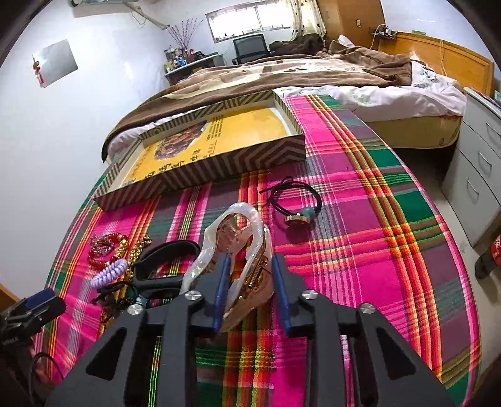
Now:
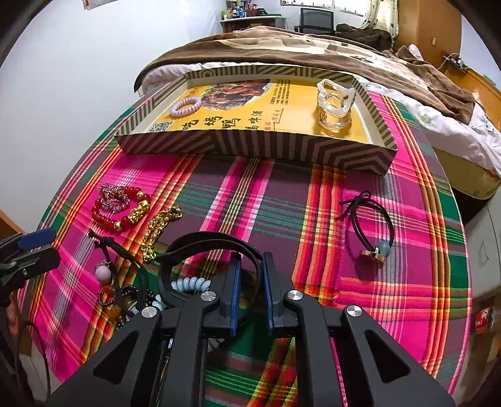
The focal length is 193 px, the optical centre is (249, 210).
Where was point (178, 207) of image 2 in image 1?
[147, 236]
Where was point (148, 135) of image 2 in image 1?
[118, 191]
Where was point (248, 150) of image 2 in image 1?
[190, 181]
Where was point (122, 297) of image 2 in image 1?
[117, 309]
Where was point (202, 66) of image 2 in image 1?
[155, 124]
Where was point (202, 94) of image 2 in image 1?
[155, 149]
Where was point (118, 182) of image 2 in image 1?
[103, 234]
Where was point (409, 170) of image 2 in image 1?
[333, 146]
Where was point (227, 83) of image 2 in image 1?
[173, 134]
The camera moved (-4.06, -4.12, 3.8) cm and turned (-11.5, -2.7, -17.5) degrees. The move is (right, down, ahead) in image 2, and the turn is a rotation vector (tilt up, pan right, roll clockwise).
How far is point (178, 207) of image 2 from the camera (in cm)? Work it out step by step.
Same point in image 1: (147, 236)
Lens distortion: too large to triangulate
Depth by eye ≈ 15.9 cm
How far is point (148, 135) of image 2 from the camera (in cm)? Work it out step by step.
Same point in image 1: (118, 191)
Lens distortion: too large to triangulate
Depth by eye ≈ 18.1 cm
